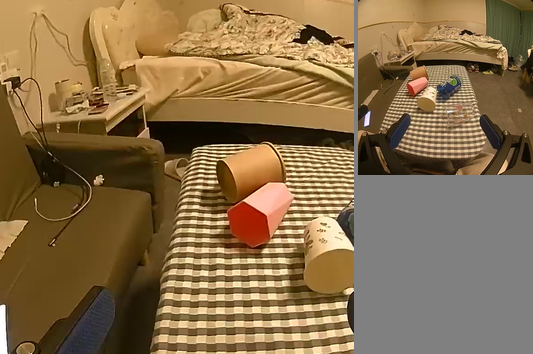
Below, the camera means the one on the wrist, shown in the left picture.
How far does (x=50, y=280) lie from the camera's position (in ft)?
1.99

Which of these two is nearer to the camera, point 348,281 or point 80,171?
point 348,281

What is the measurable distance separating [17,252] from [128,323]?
40.5 cm

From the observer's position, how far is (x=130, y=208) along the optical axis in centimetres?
82.6

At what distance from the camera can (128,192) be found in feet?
2.94

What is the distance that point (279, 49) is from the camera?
141.3 centimetres

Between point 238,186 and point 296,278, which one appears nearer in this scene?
point 296,278

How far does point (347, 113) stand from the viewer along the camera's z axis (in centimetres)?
129.7

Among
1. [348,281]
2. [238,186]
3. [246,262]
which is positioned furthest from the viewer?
[238,186]

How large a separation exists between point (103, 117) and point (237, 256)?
0.90 meters

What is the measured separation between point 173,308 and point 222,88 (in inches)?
53.10

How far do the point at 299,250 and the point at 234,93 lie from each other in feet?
4.09

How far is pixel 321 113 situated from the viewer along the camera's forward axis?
134.9cm

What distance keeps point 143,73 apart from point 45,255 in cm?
117.5

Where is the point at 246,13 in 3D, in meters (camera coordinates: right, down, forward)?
(0.452, -1.231, 1.823)

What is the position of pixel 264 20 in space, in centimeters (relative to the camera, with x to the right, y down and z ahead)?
(58.2, -117.5, 180.2)

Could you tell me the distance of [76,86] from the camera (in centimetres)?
133.3

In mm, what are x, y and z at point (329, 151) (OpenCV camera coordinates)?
(348, -66, 587)

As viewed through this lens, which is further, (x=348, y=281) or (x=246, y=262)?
(x=246, y=262)

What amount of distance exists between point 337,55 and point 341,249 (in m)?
1.56

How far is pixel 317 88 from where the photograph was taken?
51.64 inches

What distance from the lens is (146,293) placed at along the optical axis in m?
0.91

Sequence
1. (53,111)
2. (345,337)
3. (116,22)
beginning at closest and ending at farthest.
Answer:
(345,337), (53,111), (116,22)
